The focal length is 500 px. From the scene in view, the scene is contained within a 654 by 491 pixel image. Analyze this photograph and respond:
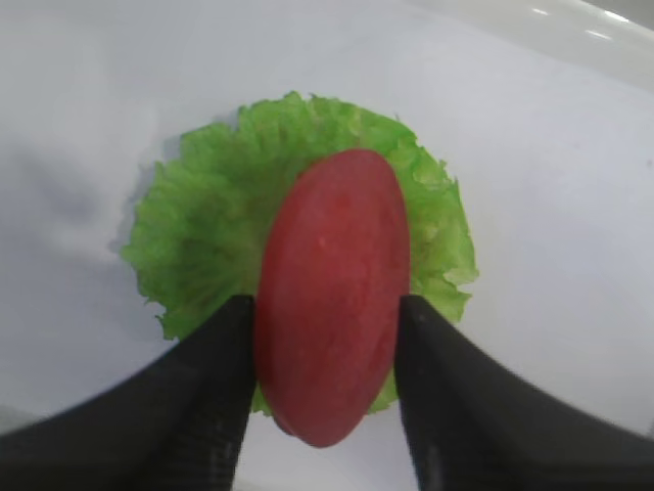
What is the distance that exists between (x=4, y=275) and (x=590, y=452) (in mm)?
208

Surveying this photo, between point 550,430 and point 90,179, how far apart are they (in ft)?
0.587

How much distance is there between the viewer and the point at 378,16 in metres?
0.185

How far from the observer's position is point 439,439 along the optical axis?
0.278 feet

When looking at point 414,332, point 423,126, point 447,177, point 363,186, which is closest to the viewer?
point 414,332

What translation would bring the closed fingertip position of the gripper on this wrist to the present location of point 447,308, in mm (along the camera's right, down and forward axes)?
(42, 3, 55)

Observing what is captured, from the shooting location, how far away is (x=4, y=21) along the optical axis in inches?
7.13

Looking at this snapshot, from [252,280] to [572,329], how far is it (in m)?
0.131

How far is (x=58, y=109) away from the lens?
7.32 inches

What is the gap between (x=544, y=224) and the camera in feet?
0.651

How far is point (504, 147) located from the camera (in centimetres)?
19.3

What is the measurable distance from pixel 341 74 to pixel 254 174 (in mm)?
51

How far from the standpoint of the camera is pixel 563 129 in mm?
193

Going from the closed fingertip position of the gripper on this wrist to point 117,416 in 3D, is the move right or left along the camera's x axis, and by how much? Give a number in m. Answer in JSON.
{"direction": "left", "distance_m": 0.028}

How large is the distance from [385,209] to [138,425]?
8.2 cm

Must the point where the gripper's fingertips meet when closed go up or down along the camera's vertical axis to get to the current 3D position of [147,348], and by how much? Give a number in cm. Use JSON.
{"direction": "down", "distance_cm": 2.2}

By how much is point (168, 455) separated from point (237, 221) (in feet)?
0.400

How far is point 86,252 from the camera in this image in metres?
0.194

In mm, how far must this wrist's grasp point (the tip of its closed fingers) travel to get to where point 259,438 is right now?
109

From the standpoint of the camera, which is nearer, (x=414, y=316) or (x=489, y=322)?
(x=414, y=316)

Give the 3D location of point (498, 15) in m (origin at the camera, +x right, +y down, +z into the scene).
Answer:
(0.062, -0.079, 0.186)

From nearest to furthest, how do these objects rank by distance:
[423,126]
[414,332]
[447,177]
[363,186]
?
[414,332] → [363,186] → [447,177] → [423,126]

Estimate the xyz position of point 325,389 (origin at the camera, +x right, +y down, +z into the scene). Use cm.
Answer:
(-0.1, 3.6, 11.4)

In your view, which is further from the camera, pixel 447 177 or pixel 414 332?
pixel 447 177

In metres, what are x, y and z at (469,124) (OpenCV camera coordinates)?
(0.053, -0.040, 0.192)

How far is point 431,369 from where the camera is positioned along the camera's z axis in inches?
3.53
